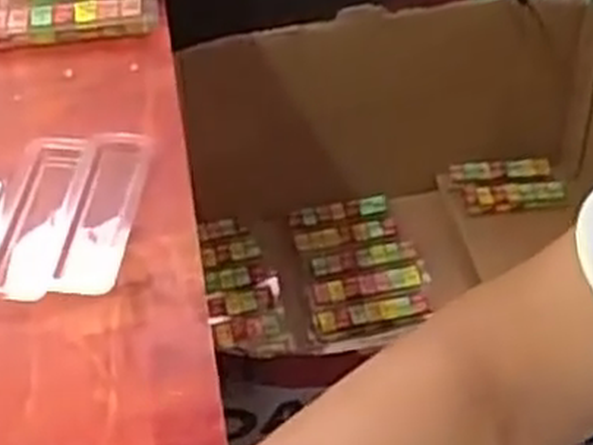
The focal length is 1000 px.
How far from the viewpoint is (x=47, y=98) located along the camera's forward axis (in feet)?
2.34

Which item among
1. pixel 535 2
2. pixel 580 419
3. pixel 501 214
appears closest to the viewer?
pixel 580 419

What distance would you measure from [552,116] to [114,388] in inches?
30.41

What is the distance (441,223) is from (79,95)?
1.849 feet

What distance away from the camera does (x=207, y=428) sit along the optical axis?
0.52 meters

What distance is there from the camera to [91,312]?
575mm

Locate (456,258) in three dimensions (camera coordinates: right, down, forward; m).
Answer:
(0.179, 0.041, 1.148)

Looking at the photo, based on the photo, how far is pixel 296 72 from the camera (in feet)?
3.48

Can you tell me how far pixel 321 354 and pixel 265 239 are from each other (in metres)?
0.40

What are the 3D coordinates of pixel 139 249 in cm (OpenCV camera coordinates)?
(-9.5, 1.7, 60.4)

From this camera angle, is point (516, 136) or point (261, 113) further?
point (516, 136)

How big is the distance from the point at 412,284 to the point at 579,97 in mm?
286

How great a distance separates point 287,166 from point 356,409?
73.9 centimetres

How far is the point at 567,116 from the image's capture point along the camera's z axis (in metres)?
1.18

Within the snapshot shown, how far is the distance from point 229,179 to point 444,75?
26.0 centimetres

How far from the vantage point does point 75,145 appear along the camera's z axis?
0.66 m

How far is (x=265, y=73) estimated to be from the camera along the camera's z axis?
104.9 centimetres

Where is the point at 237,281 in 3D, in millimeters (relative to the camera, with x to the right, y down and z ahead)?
(-66, 67, 1121)

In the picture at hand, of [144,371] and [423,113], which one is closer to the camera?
[144,371]

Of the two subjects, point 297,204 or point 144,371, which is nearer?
point 144,371

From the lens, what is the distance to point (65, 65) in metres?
0.73

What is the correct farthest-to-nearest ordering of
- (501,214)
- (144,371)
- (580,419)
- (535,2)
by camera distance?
(501,214) > (535,2) > (144,371) > (580,419)

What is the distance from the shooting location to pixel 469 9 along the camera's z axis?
105.6 cm
